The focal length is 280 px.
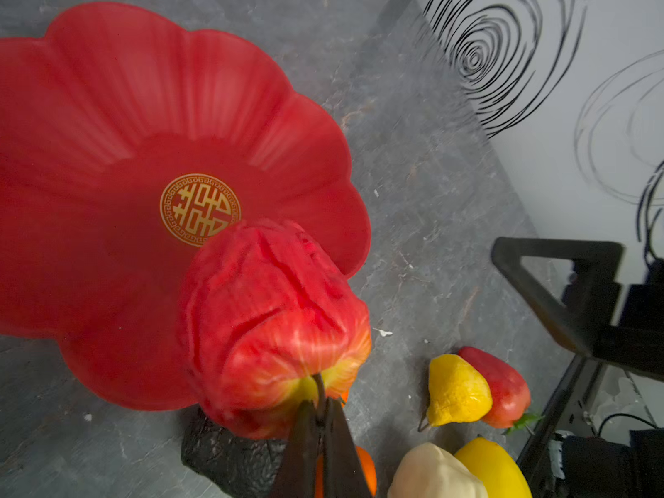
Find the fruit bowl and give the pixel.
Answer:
(53, 128)

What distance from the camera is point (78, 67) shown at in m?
0.173

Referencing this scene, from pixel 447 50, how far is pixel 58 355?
30.02 inches

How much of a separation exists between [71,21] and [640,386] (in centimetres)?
86.3

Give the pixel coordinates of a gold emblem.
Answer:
[199, 209]

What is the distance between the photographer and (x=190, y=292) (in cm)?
8.9

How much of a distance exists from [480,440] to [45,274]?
0.346 meters

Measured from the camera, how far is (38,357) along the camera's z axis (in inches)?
5.89

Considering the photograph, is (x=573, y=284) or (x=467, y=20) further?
(x=467, y=20)

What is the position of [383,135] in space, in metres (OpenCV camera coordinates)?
(0.068, -0.142, 0.377)

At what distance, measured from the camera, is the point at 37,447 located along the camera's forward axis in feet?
0.456

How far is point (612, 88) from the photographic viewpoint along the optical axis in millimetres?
450

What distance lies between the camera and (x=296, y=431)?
0.075 metres

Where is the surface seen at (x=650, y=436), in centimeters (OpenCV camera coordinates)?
(31.6, 17.4, 28.6)

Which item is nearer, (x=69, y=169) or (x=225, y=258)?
(x=225, y=258)

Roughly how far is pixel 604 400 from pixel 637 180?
0.320 m

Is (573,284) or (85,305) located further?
(573,284)

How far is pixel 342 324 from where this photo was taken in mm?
88

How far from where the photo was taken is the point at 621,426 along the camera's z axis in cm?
42.7
